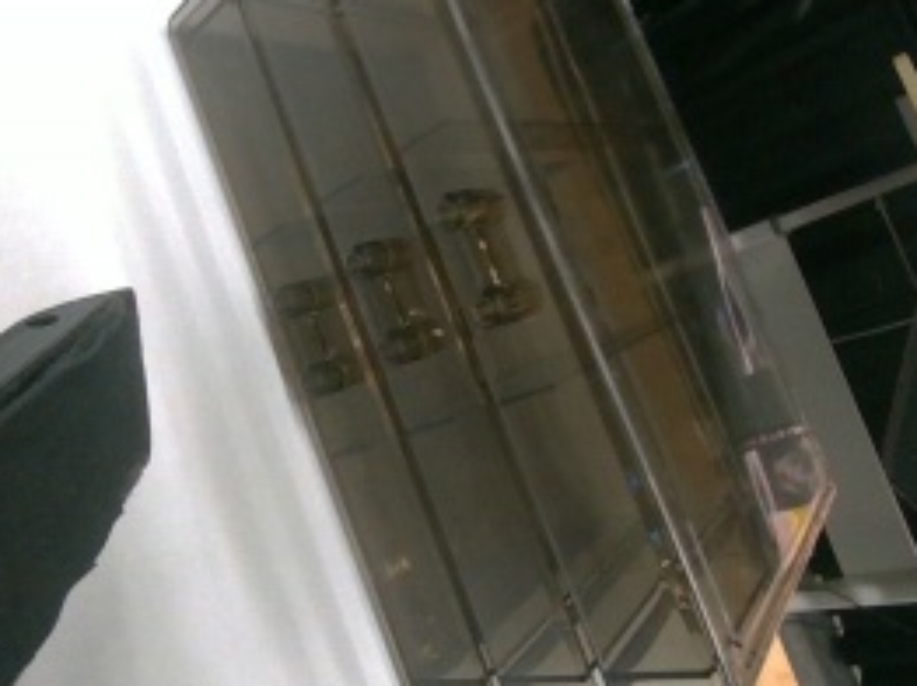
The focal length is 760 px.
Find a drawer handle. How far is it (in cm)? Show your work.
Position in the image: (470, 211)
Edges: (464, 191), (511, 319)
Apparent size = √((511 - 464)² + (319 - 191)²) = 136 px
True size ≈ 3.4 cm
Distance from the camera = focal length · true size / apparent size = 760 · 3.4 / 136 = 19.0 cm
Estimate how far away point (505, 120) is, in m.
0.186
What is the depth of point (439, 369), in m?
0.205
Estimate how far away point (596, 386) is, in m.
0.181
